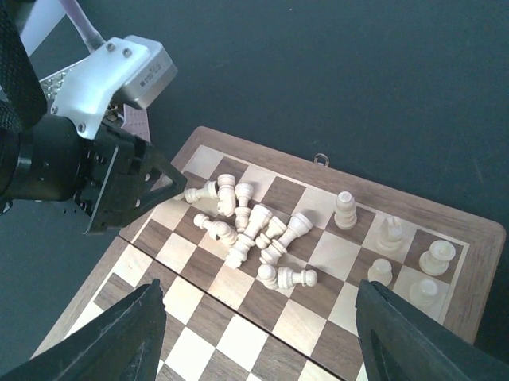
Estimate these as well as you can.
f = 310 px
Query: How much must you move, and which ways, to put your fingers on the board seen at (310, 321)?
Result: 3.8 cm right / 10.7 cm down / 8.7 cm forward
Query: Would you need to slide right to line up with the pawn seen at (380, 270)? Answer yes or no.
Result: Yes
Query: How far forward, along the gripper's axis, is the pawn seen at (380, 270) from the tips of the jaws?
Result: About 8.8 cm
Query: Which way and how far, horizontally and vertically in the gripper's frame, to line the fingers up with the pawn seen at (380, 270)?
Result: 7.9 cm right / 6.2 cm down
